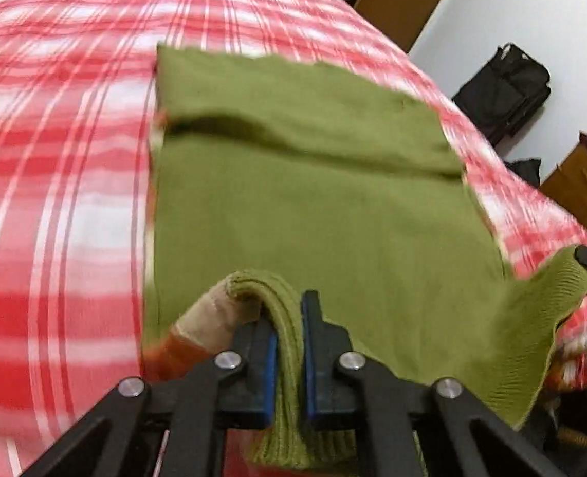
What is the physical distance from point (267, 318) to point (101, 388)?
0.115 m

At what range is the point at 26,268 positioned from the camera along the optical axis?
0.475ft

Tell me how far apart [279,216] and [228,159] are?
67 millimetres

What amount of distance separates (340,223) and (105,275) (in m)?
0.190

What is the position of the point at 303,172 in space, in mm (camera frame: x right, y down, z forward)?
(9, -60, 285)

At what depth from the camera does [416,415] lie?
0.068 m

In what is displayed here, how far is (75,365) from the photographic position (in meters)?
0.134

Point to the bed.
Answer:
(17, 156)

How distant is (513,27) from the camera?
5.023ft

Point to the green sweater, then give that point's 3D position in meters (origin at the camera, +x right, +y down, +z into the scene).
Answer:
(315, 197), at (0.020, -0.036, 0.275)

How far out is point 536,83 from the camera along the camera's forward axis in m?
1.387

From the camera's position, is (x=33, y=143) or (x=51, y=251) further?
(x=33, y=143)

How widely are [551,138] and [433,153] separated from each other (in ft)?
6.189

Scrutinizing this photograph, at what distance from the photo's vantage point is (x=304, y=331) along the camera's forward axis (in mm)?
99

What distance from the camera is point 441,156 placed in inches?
15.81

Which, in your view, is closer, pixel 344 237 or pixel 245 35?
pixel 344 237

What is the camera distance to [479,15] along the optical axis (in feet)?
5.827

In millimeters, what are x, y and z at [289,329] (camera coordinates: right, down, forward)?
(-1, 30, 100)

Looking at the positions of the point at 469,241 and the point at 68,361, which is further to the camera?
the point at 469,241
